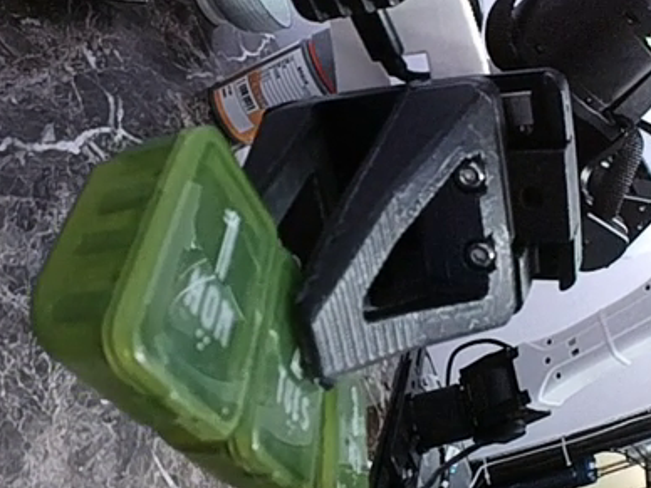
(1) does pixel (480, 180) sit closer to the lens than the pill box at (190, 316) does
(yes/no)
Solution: No.
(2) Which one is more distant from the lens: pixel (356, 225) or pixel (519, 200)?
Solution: Pixel (519, 200) is further away.
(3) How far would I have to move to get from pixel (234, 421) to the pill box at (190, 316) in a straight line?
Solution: I'd say 17 millimetres.
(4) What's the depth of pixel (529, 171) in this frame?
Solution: 155 millimetres from the camera.
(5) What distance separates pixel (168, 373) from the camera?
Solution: Looks like 64 millimetres.
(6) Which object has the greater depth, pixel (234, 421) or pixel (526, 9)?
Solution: Probably pixel (526, 9).
